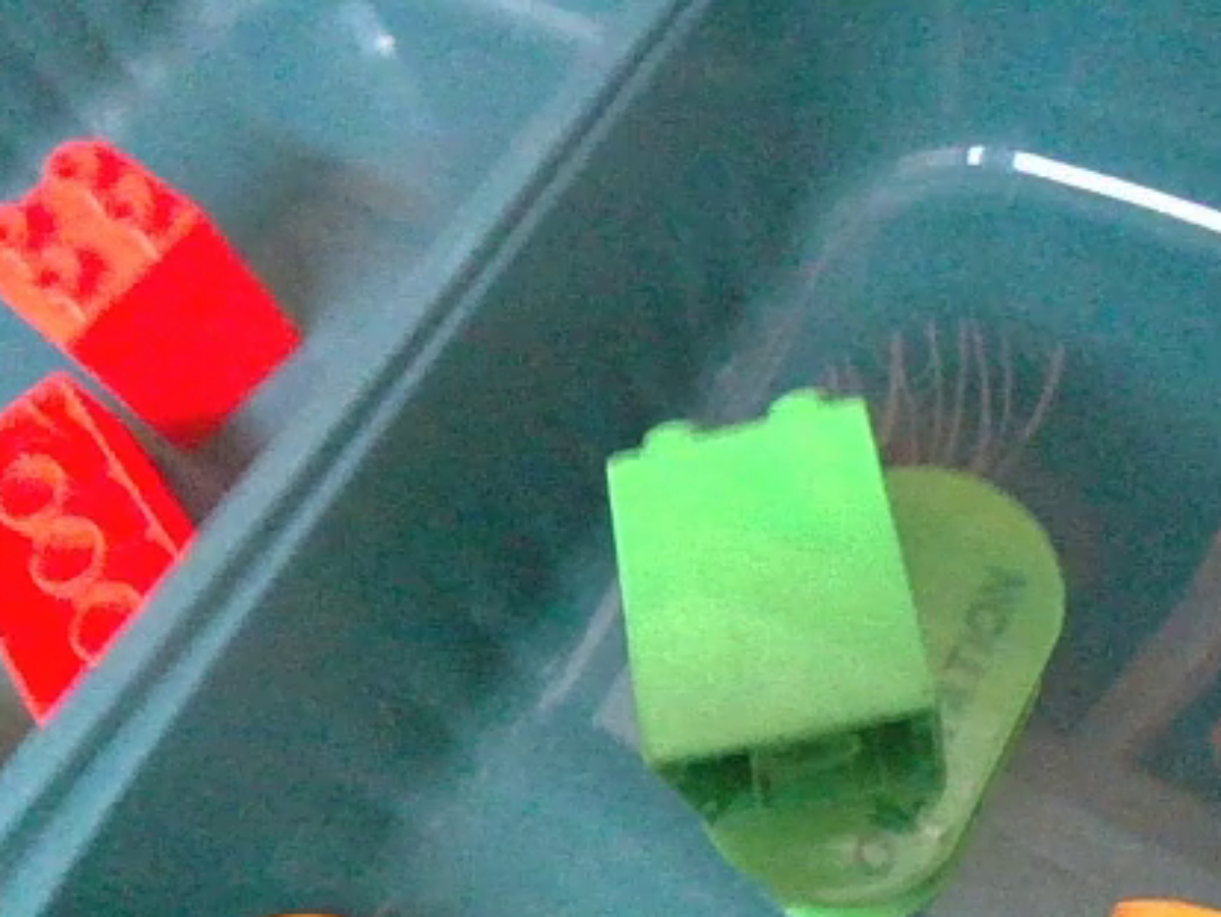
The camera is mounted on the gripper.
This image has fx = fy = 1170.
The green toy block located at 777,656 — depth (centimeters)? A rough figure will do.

13

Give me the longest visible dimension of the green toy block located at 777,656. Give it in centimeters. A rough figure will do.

5

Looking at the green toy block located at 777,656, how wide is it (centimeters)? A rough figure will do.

3

